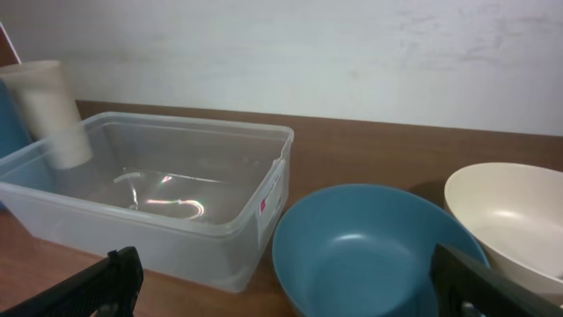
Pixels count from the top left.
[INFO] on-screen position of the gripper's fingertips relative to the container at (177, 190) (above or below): below
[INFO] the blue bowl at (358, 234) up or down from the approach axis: down
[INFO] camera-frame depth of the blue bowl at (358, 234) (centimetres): 31.3
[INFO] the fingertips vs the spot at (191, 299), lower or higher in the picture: higher
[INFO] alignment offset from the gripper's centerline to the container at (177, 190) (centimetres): left: 15.3, down: 15.0
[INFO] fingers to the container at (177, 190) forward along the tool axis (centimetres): 29.2
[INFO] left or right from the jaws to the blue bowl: right
